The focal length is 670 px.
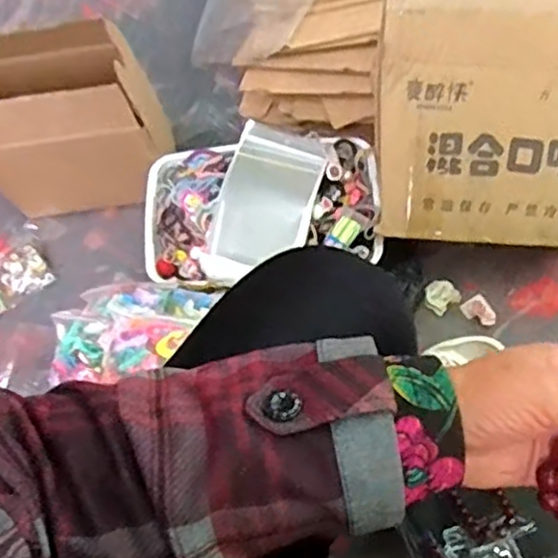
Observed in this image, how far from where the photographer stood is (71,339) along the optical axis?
71.7 centimetres

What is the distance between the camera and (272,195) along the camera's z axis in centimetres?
84.3

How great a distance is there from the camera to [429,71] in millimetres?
761

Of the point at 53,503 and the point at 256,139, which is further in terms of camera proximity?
the point at 256,139

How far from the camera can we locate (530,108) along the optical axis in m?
0.75

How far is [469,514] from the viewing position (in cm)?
72.5

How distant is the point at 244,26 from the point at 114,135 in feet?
0.93

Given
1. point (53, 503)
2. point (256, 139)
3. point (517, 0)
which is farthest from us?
point (256, 139)

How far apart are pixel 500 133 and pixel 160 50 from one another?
0.63 metres

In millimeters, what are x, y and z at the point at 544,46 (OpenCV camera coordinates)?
(291, -247, 737)

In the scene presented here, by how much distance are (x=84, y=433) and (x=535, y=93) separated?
629mm

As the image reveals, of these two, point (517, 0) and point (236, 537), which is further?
point (517, 0)

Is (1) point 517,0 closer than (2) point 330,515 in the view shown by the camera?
No

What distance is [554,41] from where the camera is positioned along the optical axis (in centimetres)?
73.5

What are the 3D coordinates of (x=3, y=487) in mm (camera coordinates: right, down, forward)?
(-113, 88, 284)

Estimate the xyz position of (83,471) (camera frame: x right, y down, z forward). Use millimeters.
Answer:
(-90, 91, 314)

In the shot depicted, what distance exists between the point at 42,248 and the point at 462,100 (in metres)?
0.62

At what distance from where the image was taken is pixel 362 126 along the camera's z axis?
950 millimetres

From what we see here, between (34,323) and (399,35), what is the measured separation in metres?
0.64

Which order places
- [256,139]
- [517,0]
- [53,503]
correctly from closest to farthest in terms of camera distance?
[53,503], [517,0], [256,139]

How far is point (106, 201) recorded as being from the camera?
1.03m

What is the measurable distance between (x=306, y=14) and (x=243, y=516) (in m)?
0.80

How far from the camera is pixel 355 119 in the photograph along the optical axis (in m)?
0.95
